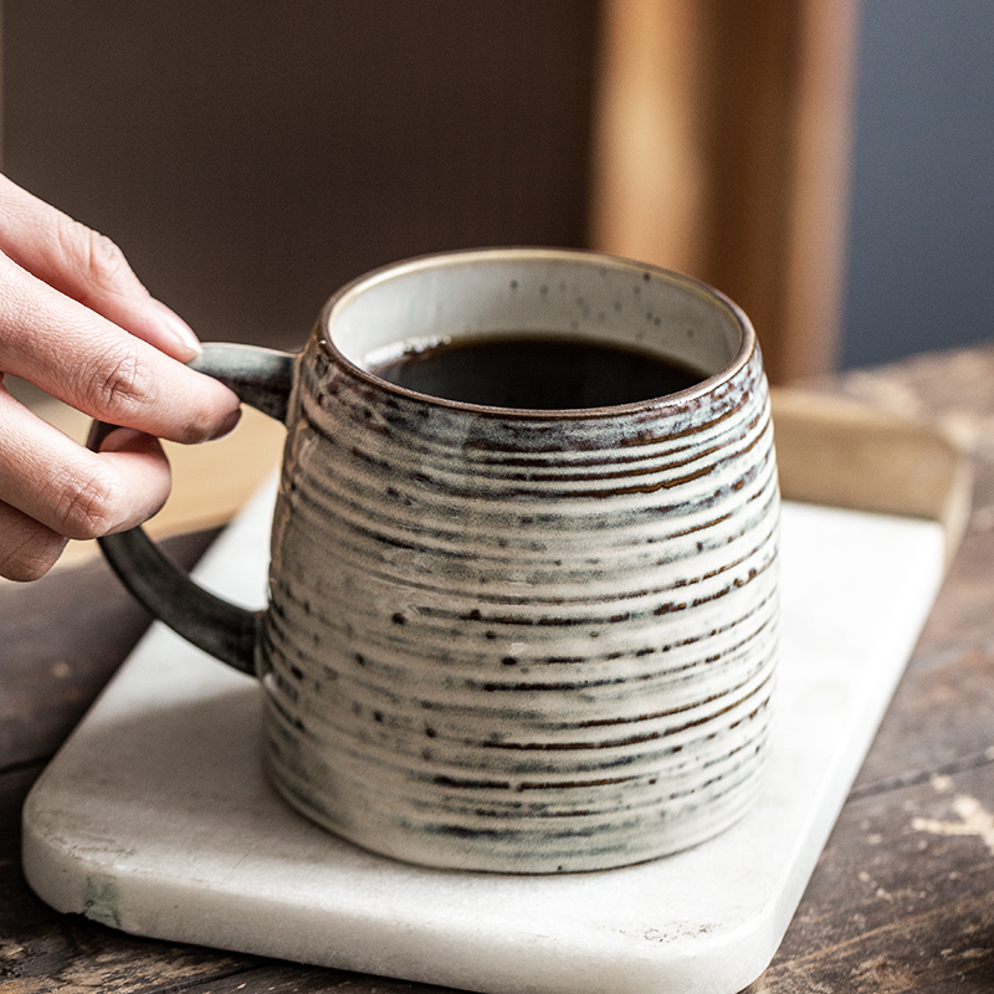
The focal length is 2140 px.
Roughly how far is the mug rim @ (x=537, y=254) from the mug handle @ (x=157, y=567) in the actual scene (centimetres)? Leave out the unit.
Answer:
10.0
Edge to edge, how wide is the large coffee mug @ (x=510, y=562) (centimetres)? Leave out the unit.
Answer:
11.4
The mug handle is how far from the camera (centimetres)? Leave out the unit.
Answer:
42.8
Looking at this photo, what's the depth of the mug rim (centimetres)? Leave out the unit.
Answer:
44.0
